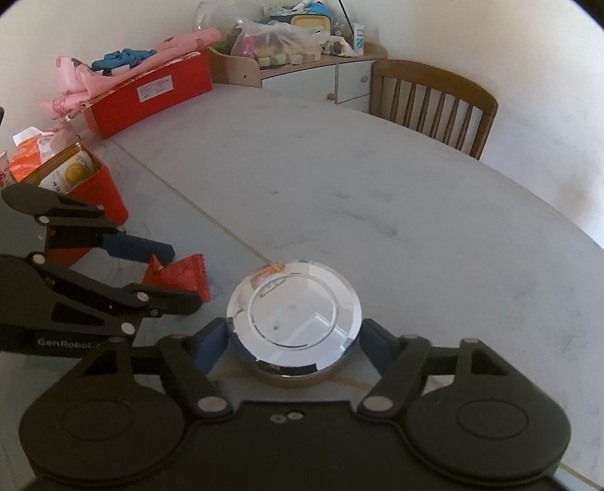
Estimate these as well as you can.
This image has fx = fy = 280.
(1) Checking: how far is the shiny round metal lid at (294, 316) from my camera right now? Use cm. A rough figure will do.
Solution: 15 cm.
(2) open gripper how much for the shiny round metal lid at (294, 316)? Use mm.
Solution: 72 mm.
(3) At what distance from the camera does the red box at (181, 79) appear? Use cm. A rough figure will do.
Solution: 48 cm.
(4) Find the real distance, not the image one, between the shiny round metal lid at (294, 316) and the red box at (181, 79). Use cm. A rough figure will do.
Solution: 59 cm.
